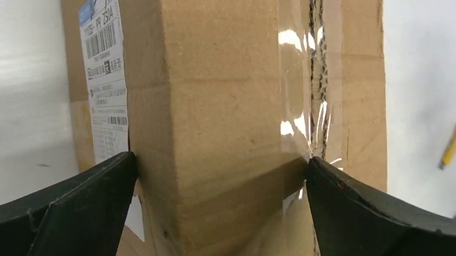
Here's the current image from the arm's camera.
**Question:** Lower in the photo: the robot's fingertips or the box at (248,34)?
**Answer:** the robot's fingertips

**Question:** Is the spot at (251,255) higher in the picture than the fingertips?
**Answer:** no

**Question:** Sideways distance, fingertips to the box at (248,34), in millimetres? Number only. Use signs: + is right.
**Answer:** +12

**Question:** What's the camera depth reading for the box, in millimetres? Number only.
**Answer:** 118

